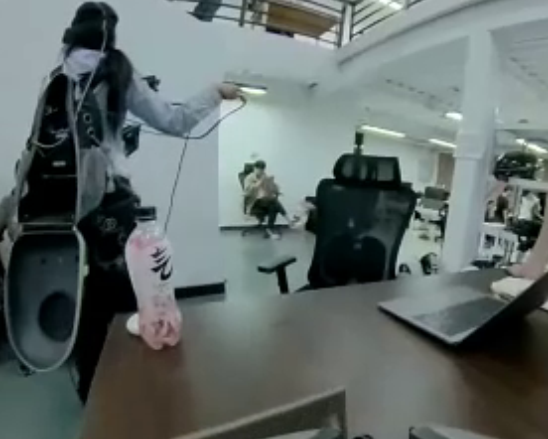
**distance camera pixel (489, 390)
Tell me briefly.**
Seen from the camera, pixel (489, 390) lies at a depth of 11.3 in.

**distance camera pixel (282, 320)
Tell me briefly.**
Seen from the camera, pixel (282, 320) lies at a depth of 21.6 in.

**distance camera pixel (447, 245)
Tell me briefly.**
Seen from the camera, pixel (447, 245) lies at a depth of 88.6 in.

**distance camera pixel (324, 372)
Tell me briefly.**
Seen from the camera, pixel (324, 372) lies at a depth of 14.9 in.

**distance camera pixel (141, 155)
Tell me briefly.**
Seen from the camera, pixel (141, 155) lies at a depth of 88.3 in.

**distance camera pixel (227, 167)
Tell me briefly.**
Seen from the camera, pixel (227, 167) lies at a depth of 185.4 in.

